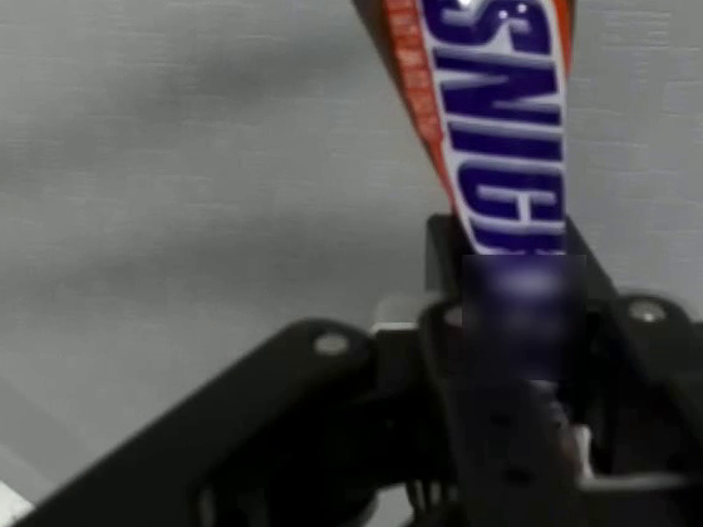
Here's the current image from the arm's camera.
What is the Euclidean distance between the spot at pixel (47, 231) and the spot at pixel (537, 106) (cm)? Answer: That's roughly 17.0 centimeters.
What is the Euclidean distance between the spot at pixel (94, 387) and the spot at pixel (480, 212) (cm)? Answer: That's roughly 18.1 centimeters.
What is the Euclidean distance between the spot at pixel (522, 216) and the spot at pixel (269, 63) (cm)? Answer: That's roughly 10.6 centimeters.
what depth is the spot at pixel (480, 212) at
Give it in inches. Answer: Estimated at 5.7 inches.
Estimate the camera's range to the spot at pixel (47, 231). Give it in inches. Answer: The camera is 10.2 inches from the spot at pixel (47, 231).
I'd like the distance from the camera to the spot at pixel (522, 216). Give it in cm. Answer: About 14.3 centimeters.
